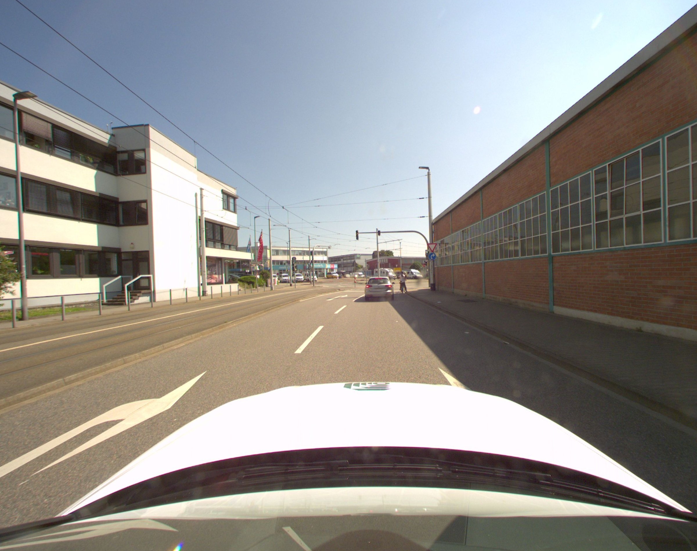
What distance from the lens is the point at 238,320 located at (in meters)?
10.1

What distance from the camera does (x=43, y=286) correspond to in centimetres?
1621

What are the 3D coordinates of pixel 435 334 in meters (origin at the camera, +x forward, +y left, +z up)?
(7.11, -2.25, -1.49)

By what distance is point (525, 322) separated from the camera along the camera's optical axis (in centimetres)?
745

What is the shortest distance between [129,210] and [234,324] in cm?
1649

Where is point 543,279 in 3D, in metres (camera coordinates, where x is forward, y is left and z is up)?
(8.69, -6.27, -0.12)

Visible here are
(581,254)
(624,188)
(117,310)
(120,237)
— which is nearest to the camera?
(624,188)

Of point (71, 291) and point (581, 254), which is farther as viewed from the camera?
point (71, 291)

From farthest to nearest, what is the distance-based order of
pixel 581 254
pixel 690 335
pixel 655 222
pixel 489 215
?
pixel 489 215
pixel 581 254
pixel 655 222
pixel 690 335

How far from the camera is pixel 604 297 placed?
21.0 feet

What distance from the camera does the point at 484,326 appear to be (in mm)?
7394

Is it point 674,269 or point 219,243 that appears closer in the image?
point 674,269

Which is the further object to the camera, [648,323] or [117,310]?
[117,310]

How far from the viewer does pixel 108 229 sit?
19.7m

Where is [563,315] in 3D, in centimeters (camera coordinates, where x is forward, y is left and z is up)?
(780, -622, -113)

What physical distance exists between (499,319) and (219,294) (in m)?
26.5

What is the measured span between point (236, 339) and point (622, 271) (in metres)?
9.12

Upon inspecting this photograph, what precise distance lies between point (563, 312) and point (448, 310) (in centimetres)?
382

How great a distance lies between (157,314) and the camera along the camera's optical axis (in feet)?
42.0

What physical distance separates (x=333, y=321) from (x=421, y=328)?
2.98 meters

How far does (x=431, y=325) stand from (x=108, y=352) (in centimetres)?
768

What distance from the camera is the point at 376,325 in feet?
28.0

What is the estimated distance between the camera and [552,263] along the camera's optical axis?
822 centimetres
